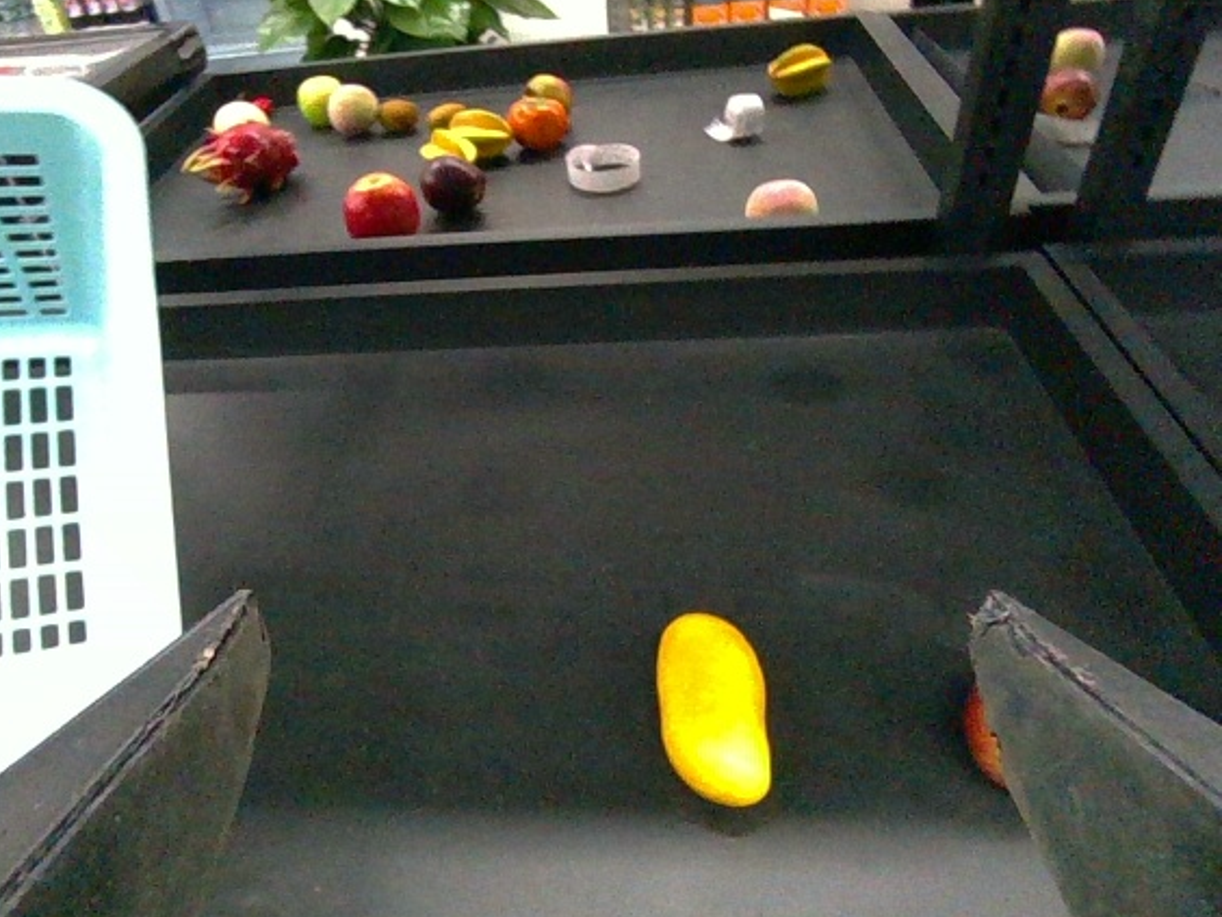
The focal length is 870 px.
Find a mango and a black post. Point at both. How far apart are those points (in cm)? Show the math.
Mango: pixel (713, 705), depth ≈ 49.5 cm
Black post: pixel (995, 63), depth ≈ 70.7 cm
Offset across the image ≈ 53.7 cm
Depth offset = 70.7 - 49.5 = 21.2 cm
Straight-line distance = √(offset across the image² + depth offset²) = √(53.7² + 21.2²) = 57.7 cm
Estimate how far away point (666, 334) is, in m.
0.839
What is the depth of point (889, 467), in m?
0.678
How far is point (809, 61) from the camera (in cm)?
124.2
